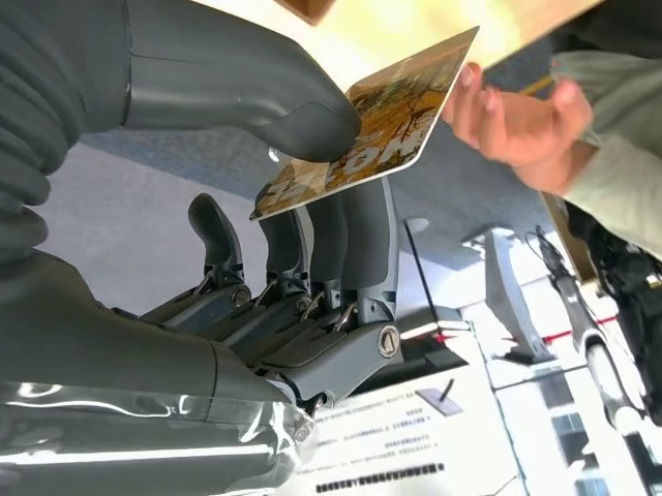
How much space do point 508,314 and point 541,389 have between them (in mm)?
2346

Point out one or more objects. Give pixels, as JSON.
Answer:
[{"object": "yellow-brown printed card", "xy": [380, 115]}]

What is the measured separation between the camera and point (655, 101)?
26.34 inches

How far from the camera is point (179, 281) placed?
2807 mm

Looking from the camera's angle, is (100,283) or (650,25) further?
(100,283)

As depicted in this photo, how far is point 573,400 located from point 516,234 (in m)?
2.318

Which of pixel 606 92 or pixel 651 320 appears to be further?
pixel 651 320

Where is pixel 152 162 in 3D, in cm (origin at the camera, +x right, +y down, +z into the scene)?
(-68.5, -32.9, 176.6)

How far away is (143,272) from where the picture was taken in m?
2.559

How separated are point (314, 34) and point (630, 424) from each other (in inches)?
66.40

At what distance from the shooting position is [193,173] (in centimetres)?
188.6

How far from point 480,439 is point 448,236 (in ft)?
9.749

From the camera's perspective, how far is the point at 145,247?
2325 millimetres

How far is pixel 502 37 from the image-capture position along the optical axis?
471 mm

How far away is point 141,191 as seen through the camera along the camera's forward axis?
1.888 meters

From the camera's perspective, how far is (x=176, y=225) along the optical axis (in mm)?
2206

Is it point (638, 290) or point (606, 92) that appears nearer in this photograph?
point (606, 92)

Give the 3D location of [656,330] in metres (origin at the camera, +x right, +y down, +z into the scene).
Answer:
(1.167, 0.295, 1.505)
